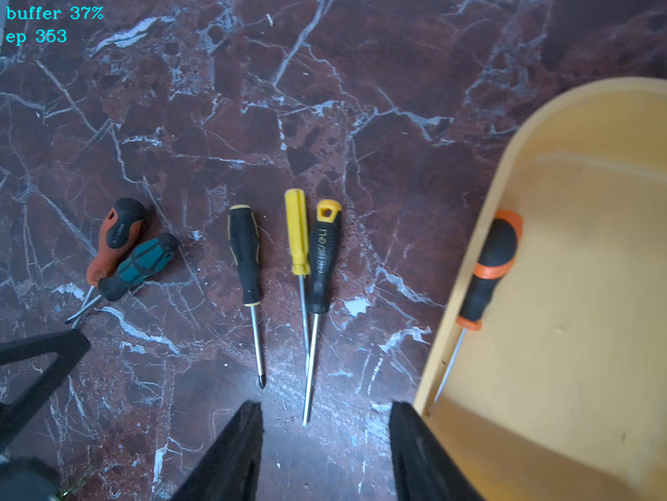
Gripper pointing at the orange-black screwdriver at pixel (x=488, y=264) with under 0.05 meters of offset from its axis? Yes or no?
no
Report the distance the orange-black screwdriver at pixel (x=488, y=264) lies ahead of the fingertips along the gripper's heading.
Roughly 0.103 meters ahead of the tips.
